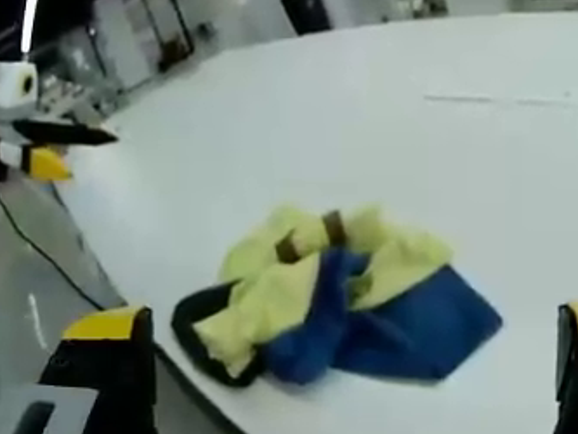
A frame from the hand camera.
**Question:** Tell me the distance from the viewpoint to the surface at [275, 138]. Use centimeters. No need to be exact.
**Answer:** Depth: 70 cm.

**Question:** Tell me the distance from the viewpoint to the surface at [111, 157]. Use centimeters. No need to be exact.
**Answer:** Depth: 108 cm.

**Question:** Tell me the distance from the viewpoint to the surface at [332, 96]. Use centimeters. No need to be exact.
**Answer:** Depth: 77 cm.

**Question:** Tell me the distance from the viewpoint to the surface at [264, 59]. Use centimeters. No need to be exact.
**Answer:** Depth: 137 cm.

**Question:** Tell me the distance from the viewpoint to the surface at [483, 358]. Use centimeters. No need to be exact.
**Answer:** Depth: 24 cm.

